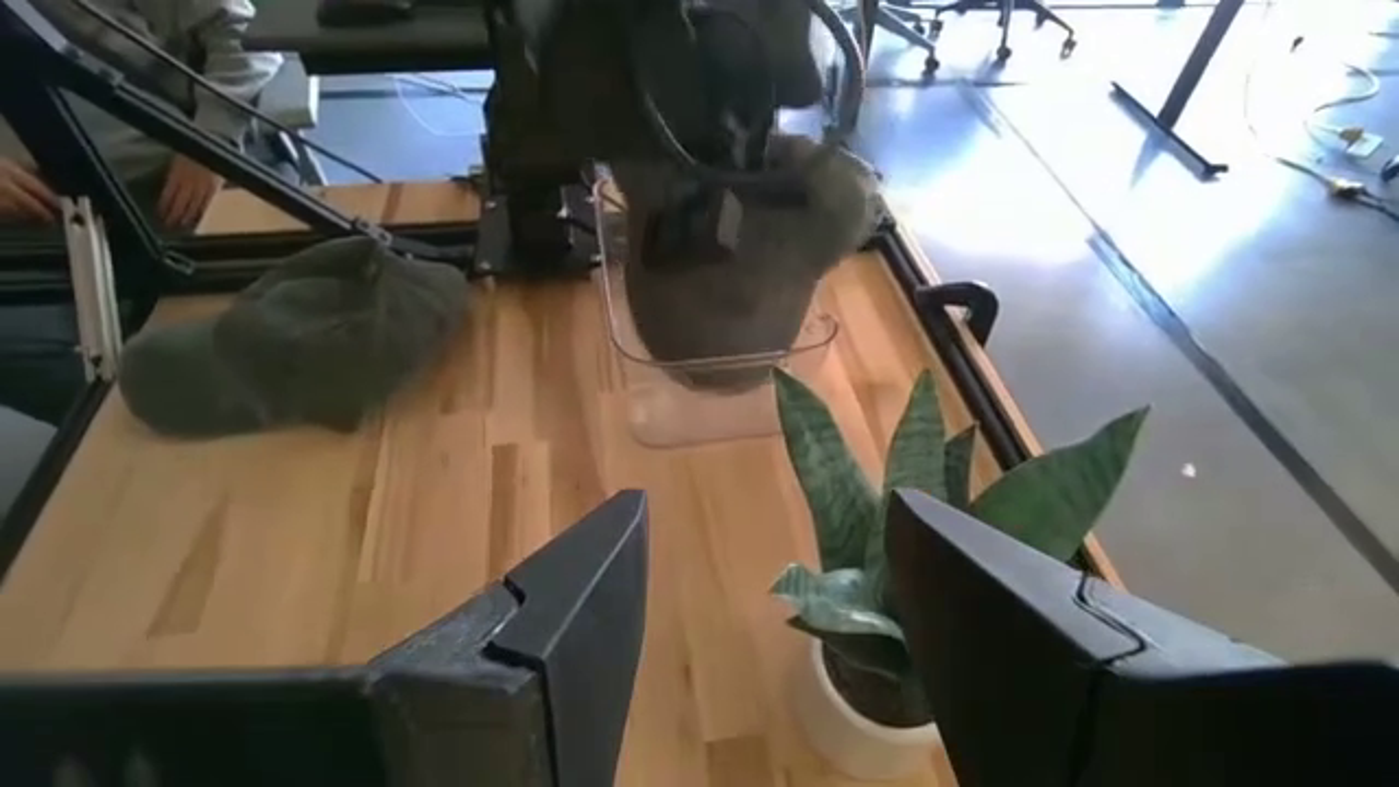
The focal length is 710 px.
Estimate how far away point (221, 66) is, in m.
1.225
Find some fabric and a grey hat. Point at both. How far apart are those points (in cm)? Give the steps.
Fabric: at (191, 33), depth ≈ 130.0 cm
Grey hat: at (322, 337), depth ≈ 55.7 cm
Offset across the image ≈ 91.2 cm
Depth offset = 130.0 - 55.7 = 74.3 cm
Straight-line distance = √(offset across the image² + depth offset²) = √(91.2² + 74.3²) = 117.6 cm
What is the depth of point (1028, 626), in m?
0.068
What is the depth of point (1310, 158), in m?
2.769
